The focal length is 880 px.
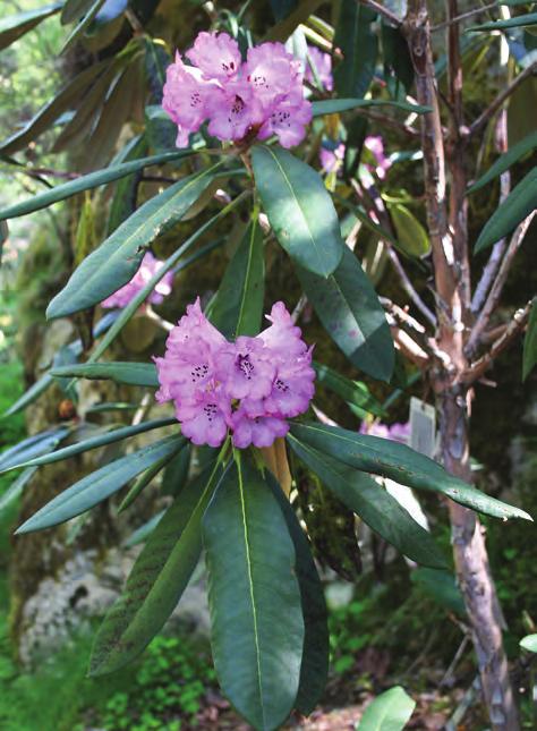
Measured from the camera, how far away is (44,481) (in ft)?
8.59

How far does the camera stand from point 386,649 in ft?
6.95

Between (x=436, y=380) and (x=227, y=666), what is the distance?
1.94 ft

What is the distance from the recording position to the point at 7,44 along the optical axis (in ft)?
3.93

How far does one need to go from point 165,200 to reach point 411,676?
1.56 meters

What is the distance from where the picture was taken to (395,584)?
7.24ft

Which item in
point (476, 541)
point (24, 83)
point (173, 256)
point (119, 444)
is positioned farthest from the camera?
point (24, 83)

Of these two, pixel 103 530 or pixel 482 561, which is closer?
pixel 482 561

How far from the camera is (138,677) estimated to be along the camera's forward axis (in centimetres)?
244

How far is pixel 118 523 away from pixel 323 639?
6.15 feet

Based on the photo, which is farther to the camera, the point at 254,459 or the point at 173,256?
the point at 173,256

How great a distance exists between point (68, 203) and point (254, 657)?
8.12 ft

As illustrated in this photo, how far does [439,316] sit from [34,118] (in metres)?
0.63

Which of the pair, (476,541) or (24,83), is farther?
(24,83)

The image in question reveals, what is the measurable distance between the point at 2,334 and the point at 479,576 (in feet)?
11.8

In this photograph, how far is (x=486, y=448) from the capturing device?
2096mm

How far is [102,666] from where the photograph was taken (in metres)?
0.66

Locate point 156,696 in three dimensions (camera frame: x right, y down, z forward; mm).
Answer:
(-300, 890, 2357)

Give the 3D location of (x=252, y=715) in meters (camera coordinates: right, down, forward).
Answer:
(-0.01, 0.22, 0.56)

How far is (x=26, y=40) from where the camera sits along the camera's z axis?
181 inches

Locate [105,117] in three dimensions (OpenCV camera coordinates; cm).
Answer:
(-24, -37, 132)

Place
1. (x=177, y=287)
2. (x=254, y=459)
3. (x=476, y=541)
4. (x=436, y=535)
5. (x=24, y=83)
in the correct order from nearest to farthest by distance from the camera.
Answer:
1. (x=254, y=459)
2. (x=476, y=541)
3. (x=436, y=535)
4. (x=177, y=287)
5. (x=24, y=83)

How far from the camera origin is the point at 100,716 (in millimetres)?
2350
